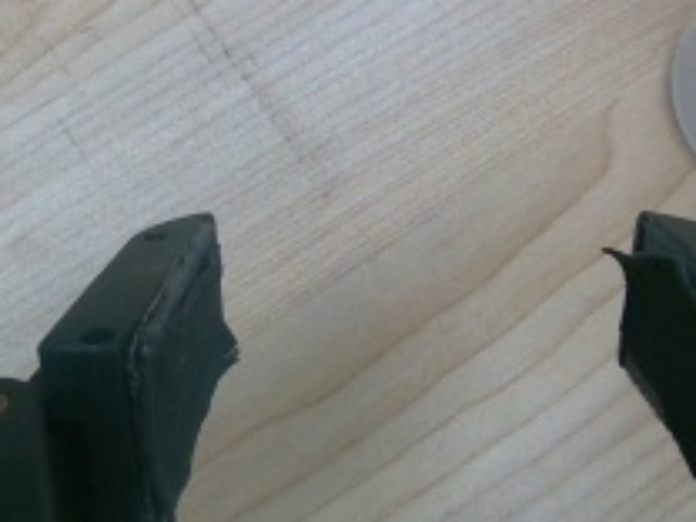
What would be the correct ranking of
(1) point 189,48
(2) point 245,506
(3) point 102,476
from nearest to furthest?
(3) point 102,476
(2) point 245,506
(1) point 189,48

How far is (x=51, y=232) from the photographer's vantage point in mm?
158

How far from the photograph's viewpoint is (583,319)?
0.535 feet

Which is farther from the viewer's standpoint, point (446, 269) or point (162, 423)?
point (446, 269)

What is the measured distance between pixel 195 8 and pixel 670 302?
12.8 centimetres

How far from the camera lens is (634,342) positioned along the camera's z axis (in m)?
0.104

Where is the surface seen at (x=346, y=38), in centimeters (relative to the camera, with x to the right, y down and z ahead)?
(0.0, -5.3, 17.4)

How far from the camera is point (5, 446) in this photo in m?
0.067

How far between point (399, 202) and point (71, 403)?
0.339 ft

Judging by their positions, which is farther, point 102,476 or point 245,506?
point 245,506

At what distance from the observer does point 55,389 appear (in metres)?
0.075

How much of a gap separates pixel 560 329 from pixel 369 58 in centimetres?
7.7

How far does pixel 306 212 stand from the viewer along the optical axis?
16.3 cm

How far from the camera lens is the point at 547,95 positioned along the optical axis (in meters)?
0.175

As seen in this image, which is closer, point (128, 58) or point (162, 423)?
point (162, 423)

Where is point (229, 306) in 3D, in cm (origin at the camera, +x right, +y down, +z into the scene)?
(-2.5, 1.0, 15.7)

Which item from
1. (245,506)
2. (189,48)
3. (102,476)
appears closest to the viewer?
(102,476)

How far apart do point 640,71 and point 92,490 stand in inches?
6.27

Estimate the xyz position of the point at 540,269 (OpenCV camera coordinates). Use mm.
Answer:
(44, 2, 165)

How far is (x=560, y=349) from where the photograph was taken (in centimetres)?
16.1

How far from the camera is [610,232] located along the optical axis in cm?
16.8

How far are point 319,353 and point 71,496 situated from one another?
0.085m

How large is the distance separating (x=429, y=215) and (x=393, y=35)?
0.149ft
